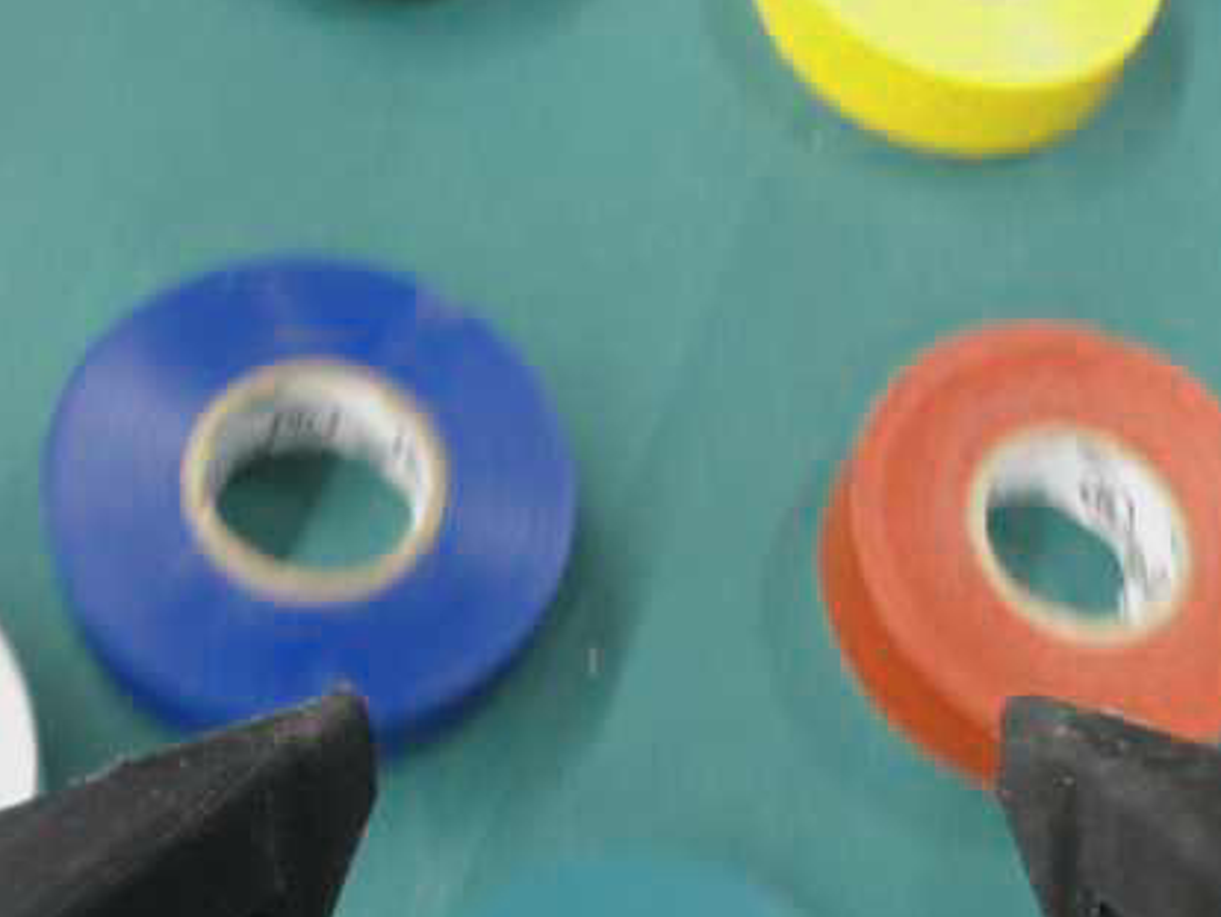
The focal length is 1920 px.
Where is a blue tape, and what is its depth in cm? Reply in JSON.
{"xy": [210, 650], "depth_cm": 26.0}
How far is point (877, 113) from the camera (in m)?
0.341
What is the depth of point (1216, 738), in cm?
30.7
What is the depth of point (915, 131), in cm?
34.1
